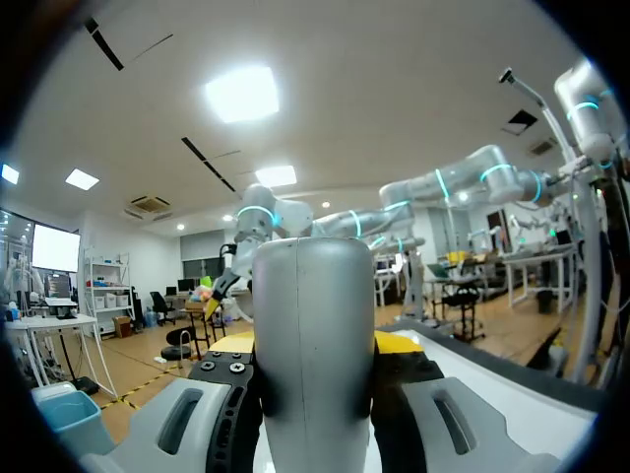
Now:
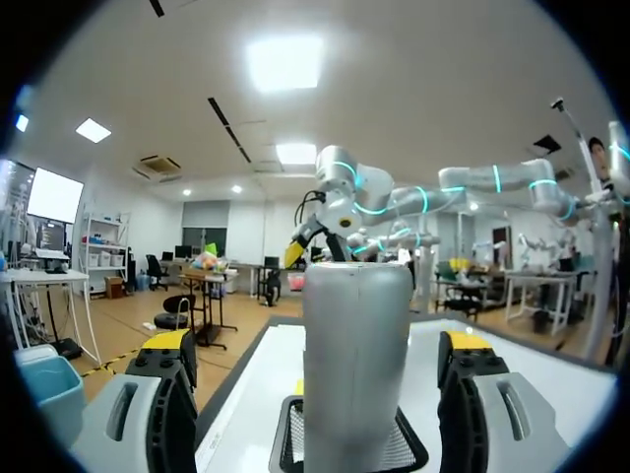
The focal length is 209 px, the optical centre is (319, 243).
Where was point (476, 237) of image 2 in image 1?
[471, 227]
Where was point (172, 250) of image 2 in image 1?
[175, 285]
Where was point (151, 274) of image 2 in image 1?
[157, 310]
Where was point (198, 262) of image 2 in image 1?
[195, 295]
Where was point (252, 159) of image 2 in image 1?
[236, 187]
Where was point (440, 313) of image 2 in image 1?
[404, 323]
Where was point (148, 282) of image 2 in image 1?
[155, 318]
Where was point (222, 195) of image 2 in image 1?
[215, 226]
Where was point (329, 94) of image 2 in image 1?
[293, 116]
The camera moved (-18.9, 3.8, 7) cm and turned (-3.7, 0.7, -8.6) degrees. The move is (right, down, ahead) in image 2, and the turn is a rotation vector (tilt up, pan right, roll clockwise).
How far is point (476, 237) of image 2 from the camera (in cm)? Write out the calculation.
Same point in image 1: (471, 227)
Lens distortion: too large to triangulate
Depth ≈ 446.3 cm
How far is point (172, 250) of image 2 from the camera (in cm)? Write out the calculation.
Same point in image 1: (175, 285)
Lens distortion: too large to triangulate
Depth ≈ 487.0 cm
